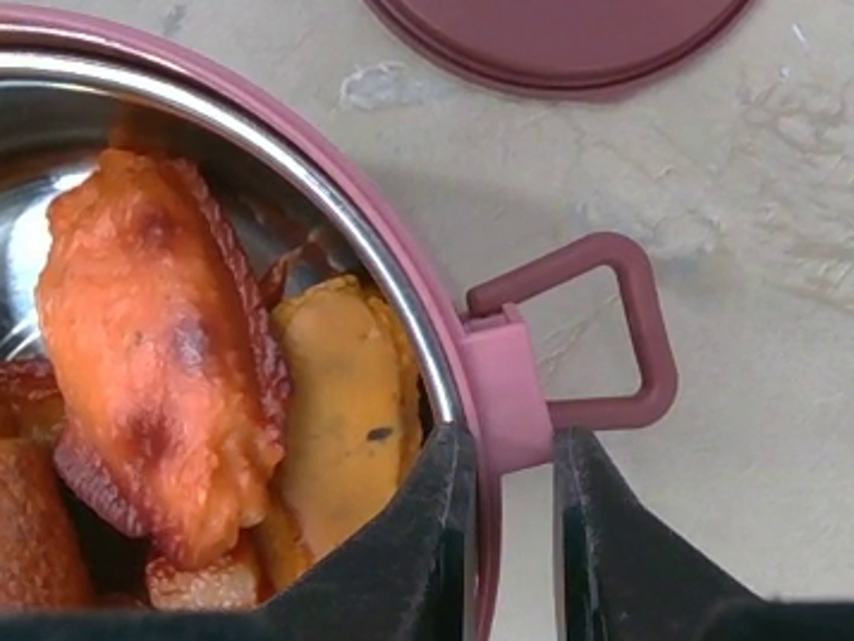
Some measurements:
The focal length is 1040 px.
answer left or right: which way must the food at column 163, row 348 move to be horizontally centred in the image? right
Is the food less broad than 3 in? yes
